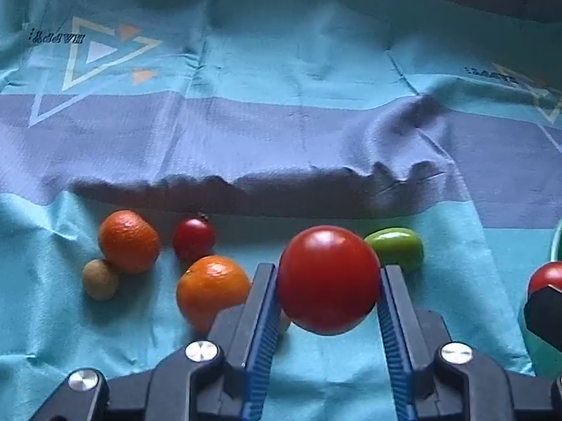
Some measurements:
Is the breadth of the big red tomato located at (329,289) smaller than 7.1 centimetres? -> yes
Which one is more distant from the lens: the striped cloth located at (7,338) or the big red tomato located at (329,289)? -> the striped cloth
